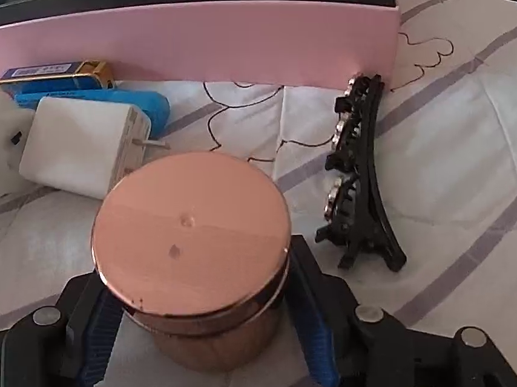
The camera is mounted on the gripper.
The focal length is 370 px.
Q1. Quick check: is the white rectangular charger block @ (82, 145) narrow enough for fingers that open to 2 cm?
A1. No.

Q2. Which horizontal direction does the white rectangular charger block @ (82, 145) take toward the shiny copper-coloured jar in this image, right or left?
A2. Right.

Q3. From where the camera sits, is the shiny copper-coloured jar closer or farther than the white rectangular charger block @ (82, 145)?
A3. Closer.

Q4. Tell me if the white rectangular charger block @ (82, 145) is up or down from the shiny copper-coloured jar in this photo.
A4. Up.

